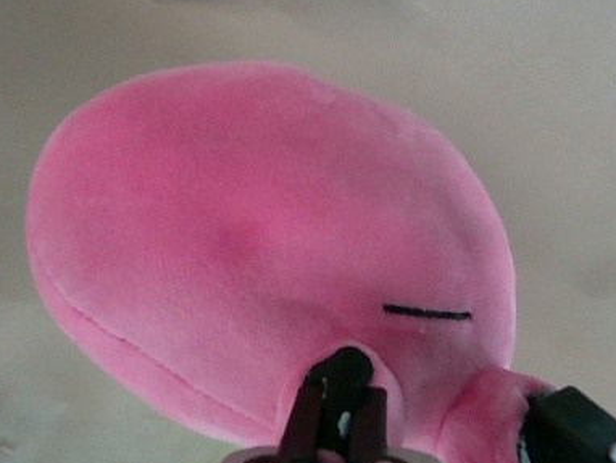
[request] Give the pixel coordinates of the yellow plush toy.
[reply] I'd need a view that shows the yellow plush toy, and this one doesn't.
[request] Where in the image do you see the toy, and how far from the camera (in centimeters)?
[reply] (263, 236), 17 cm
